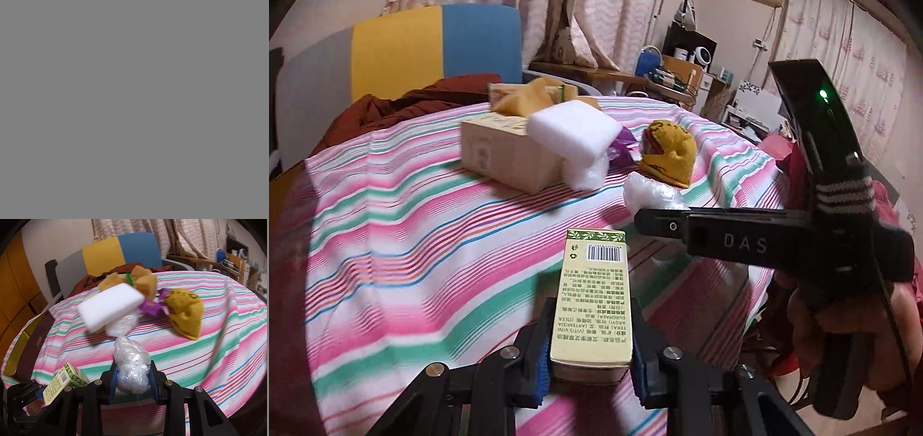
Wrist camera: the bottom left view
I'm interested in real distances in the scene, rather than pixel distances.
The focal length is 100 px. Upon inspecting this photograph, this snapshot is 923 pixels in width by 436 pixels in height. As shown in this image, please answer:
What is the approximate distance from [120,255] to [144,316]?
2.929ft

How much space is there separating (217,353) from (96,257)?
107.7 cm

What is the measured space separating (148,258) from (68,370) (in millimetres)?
1054

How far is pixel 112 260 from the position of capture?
0.75m

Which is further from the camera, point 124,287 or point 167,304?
point 124,287

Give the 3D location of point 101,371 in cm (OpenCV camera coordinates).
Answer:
(-4.5, 5.1, 13.7)

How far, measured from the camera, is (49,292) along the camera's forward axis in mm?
1023

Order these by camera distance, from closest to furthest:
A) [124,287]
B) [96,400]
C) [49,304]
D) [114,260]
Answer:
[96,400] → [124,287] → [49,304] → [114,260]

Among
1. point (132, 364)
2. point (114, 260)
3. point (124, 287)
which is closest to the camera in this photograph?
point (132, 364)

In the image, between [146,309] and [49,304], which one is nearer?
[146,309]

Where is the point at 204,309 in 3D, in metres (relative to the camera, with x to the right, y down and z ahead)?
(0.165, -0.061, 0.188)

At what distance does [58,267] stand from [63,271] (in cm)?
10.1

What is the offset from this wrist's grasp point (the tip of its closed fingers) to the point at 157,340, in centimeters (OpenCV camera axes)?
(3.7, -2.9, 2.7)

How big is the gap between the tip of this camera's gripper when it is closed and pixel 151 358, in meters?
0.03

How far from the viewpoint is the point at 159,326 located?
0.18 metres

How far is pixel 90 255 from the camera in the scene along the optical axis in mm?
693

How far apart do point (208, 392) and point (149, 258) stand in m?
1.07

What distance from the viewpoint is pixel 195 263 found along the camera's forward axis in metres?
0.71

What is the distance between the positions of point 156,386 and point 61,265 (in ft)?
4.16

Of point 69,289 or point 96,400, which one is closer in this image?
point 96,400

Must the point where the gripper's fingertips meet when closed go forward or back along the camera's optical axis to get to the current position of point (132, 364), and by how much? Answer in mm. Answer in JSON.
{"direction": "back", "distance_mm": 27}

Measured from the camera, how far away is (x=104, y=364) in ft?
0.47

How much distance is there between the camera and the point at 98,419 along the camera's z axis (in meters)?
0.04

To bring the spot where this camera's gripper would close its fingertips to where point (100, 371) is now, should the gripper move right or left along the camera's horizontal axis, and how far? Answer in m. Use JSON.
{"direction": "left", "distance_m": 0.049}

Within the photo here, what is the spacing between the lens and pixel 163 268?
527 mm

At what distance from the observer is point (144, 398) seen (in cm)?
10.2

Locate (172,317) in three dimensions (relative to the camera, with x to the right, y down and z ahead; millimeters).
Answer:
(63, -29, 155)
